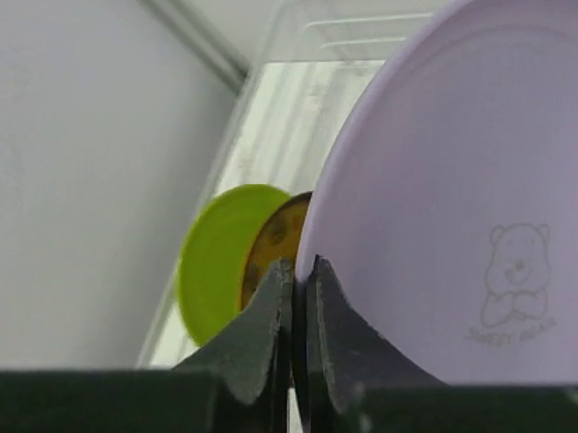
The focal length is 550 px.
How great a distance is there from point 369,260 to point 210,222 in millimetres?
278

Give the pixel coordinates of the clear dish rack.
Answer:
(329, 11)

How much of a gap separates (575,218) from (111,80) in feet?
1.564

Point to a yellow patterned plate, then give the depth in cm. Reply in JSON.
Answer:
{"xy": [277, 243], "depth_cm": 40.6}

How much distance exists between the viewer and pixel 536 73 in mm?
175

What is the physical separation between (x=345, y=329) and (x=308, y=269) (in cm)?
3.8

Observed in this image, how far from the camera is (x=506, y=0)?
6.14 inches

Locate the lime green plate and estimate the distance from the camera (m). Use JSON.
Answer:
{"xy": [220, 272], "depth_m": 0.439}

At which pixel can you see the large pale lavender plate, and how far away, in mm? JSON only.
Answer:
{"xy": [526, 173], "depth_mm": 186}

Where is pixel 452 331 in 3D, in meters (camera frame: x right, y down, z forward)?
(0.056, 0.039, 0.186)

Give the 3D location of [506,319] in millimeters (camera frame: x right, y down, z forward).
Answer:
(78, 37, 195)

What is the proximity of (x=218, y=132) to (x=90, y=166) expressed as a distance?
0.186m

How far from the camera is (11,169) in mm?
488

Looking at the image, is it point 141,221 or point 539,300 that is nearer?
point 539,300

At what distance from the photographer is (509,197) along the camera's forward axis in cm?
18.6

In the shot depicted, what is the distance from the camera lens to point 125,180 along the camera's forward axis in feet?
1.932

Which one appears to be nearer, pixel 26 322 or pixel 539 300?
pixel 539 300

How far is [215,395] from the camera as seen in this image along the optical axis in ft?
0.129

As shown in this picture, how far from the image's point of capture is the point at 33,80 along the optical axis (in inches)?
19.34

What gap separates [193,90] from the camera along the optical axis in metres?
0.648

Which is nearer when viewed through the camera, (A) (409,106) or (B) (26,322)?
(A) (409,106)
